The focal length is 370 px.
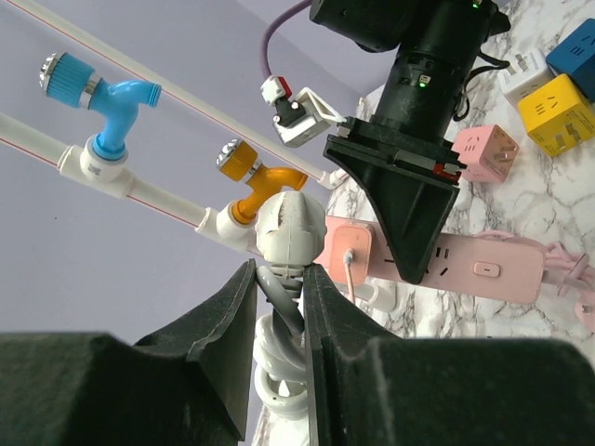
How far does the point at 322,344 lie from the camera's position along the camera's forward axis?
74 millimetres

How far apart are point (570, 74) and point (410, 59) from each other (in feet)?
0.939

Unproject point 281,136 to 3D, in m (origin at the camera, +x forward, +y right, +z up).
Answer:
(0.309, -0.016, 0.078)

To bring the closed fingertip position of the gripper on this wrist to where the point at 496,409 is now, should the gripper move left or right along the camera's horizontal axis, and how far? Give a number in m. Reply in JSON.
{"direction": "right", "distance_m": 0.023}

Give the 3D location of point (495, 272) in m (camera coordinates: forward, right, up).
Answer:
(0.267, 0.144, -0.034)

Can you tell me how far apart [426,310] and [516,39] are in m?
0.475

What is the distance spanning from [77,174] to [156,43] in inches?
19.64

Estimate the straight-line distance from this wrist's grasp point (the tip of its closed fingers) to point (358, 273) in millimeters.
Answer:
117

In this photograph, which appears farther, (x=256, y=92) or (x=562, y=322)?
(x=256, y=92)

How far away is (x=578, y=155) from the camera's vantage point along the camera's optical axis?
0.427m

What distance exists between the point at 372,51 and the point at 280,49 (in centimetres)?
71.3

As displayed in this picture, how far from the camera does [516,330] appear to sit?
400 mm

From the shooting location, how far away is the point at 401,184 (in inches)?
10.41

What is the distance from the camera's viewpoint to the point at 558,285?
1.255 ft

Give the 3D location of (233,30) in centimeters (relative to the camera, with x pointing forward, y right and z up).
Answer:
(83.4, -15.3, 45.5)

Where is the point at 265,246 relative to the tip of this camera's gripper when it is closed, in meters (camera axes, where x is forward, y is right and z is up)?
(-0.009, -0.007, 0.011)

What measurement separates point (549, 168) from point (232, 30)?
0.714m

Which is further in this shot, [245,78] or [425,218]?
[245,78]

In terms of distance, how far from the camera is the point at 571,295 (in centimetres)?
37.0

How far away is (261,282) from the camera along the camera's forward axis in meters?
0.133

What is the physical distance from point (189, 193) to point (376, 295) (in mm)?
422

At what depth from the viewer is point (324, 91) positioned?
96.4cm

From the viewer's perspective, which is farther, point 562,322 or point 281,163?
point 281,163

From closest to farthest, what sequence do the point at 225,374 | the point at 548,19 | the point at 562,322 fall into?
the point at 225,374 → the point at 562,322 → the point at 548,19

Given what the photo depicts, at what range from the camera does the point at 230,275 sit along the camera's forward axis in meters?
0.758

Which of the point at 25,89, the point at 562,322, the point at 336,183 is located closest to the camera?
the point at 562,322

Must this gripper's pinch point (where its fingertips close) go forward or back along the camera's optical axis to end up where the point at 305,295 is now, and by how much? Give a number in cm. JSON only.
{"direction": "back", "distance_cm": 3.6}
